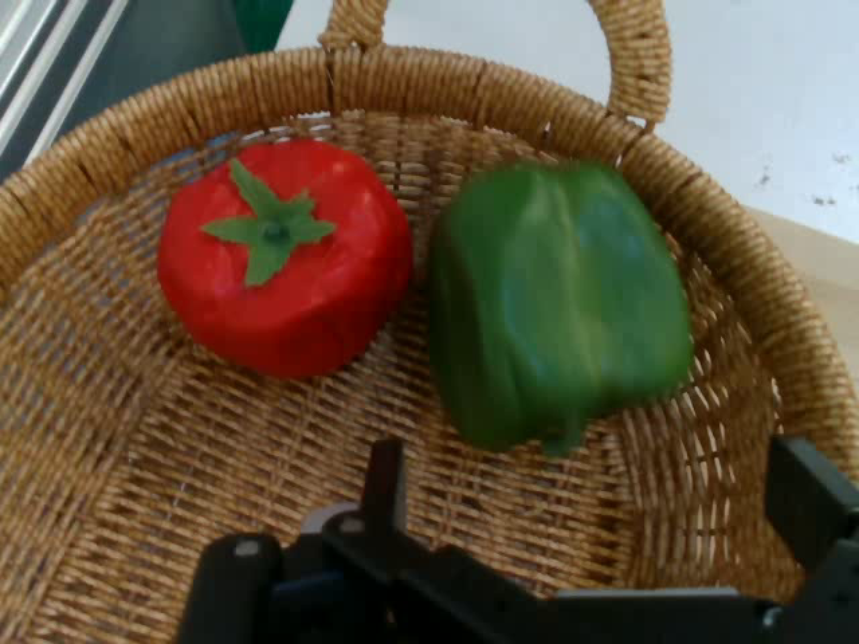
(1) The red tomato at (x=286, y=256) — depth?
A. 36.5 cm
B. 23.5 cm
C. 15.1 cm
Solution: B.
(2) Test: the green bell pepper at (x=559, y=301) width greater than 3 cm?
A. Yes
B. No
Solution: A.
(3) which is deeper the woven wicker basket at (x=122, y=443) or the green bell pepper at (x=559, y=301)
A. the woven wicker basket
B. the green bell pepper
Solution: A.
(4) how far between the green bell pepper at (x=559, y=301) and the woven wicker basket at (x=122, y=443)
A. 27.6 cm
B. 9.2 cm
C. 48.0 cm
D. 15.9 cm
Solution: D.
